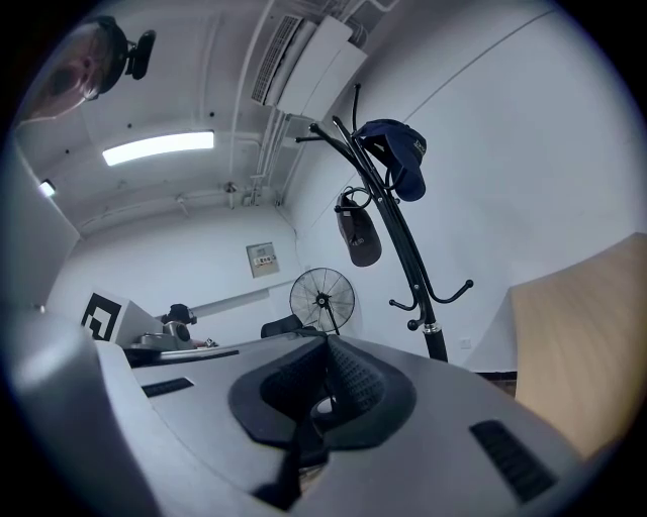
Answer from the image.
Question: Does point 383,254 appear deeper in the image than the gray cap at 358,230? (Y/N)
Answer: Y.

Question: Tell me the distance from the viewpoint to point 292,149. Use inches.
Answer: Approx. 78.4 in.

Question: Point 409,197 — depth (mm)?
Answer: Approx. 343 mm.

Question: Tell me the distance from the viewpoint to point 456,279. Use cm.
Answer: Approx. 90.2 cm.

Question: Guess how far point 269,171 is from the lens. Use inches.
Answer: Approx. 83.8 in.

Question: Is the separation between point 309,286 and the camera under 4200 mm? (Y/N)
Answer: Y.

